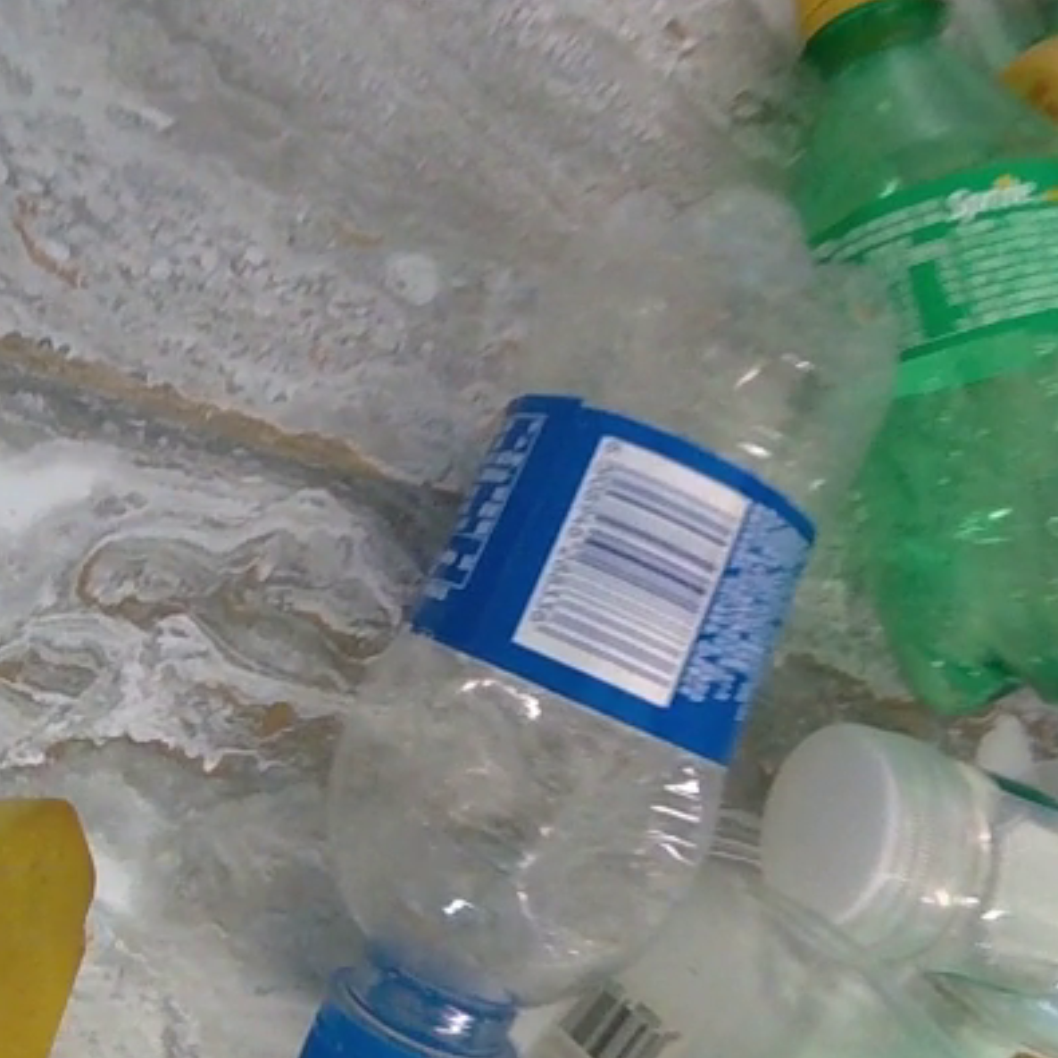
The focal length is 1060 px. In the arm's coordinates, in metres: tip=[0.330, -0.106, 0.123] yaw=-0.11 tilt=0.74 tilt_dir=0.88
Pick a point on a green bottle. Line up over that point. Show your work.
Green bottle: at (970, 405)
Where the gripper would land: (406, 765)
Error right in the image ≈ 0.100 m
Error up in the image ≈ 0.059 m
Image right, in the arm's axes = (cos(yaw), sin(yaw)) = (cos(-0.11), sin(-0.11)) = (0.994, -0.110)
Image up, in the arm's axes = (-sin(yaw), cos(yaw)) = (0.110, 0.994)
Move = error right × image right + error up × image up = 0.100 × (0.994, -0.110) + 0.059 × (0.110, 0.994) = (0.106, 0.048) m
Target = tip + move = (0.330, -0.106) + (0.106, 0.048) = (0.436, -0.058) m
Distance to move = √(0.106² + 0.048²) = 0.116 m
Lined up already (within 0.02 m)? 0.116 ≥ 0.02, so no
